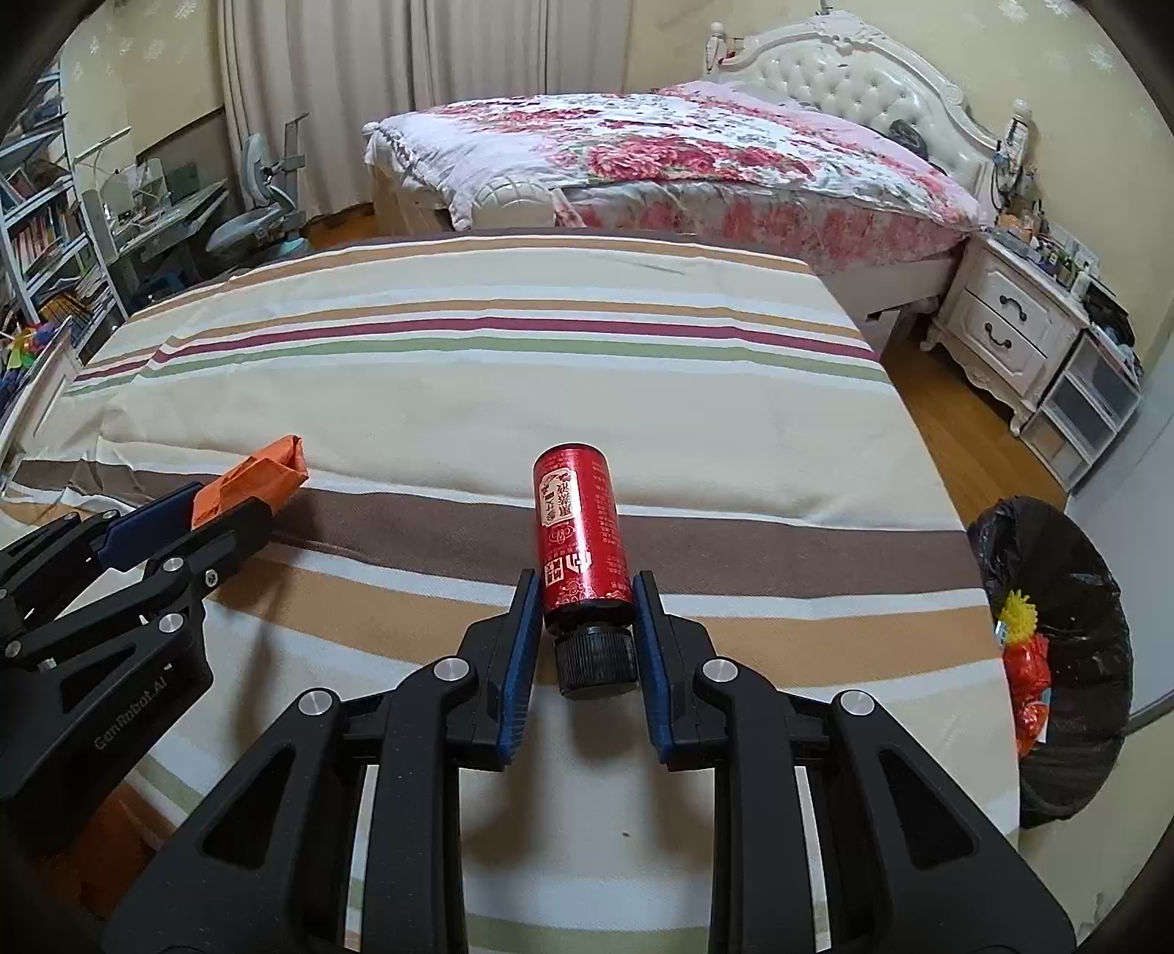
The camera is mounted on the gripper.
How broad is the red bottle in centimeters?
2.2 centimetres.
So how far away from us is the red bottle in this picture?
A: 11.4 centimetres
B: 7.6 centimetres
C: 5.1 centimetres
A
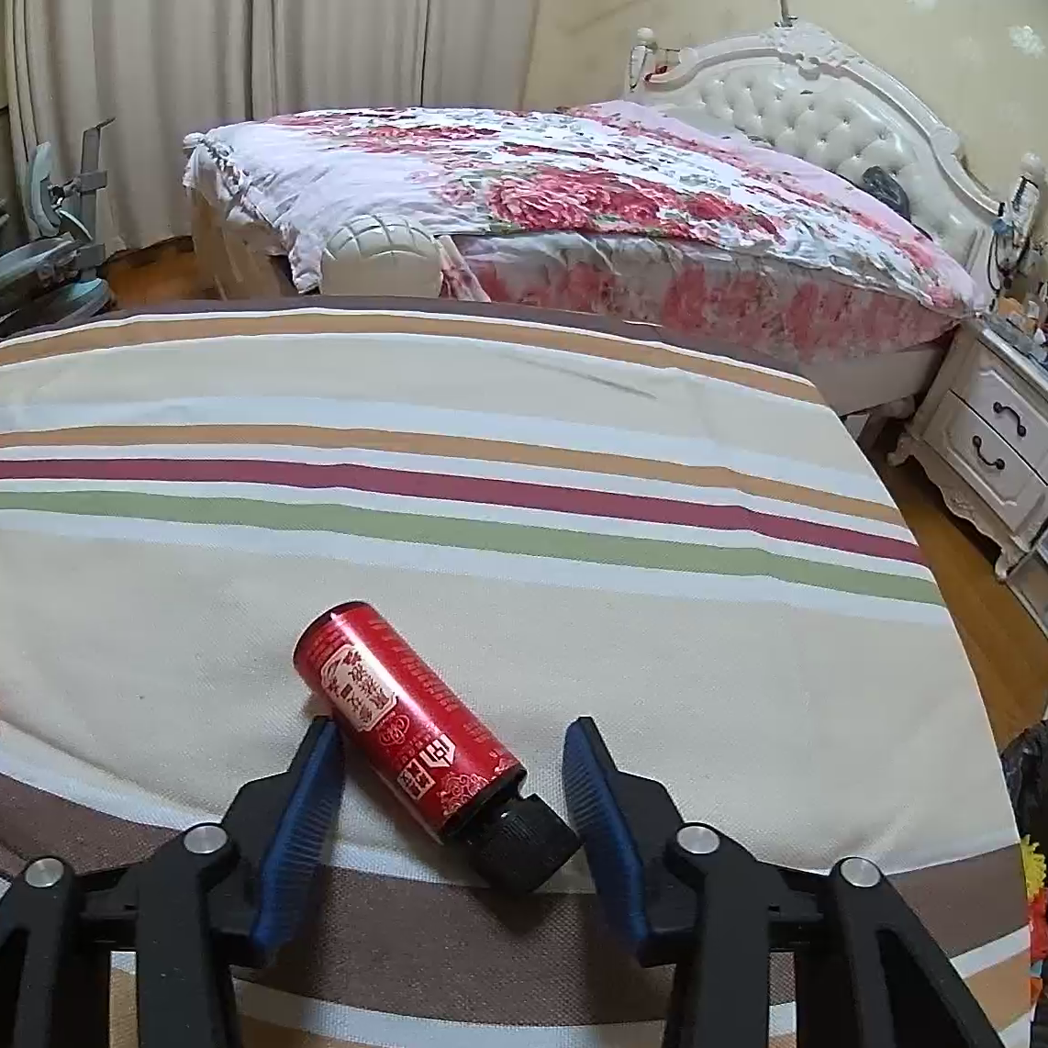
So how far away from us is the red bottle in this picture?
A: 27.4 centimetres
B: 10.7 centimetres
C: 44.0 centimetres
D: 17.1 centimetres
B
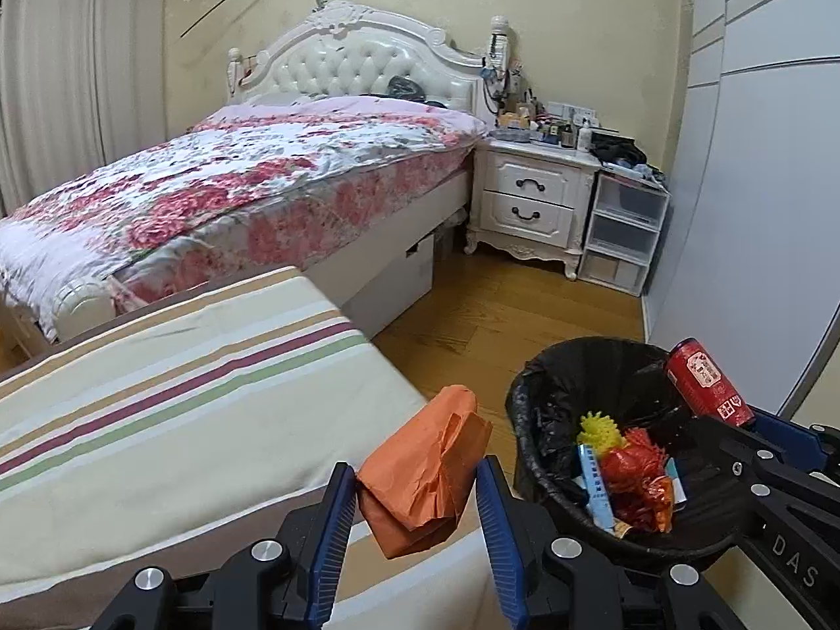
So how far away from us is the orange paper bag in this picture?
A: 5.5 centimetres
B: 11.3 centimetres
B
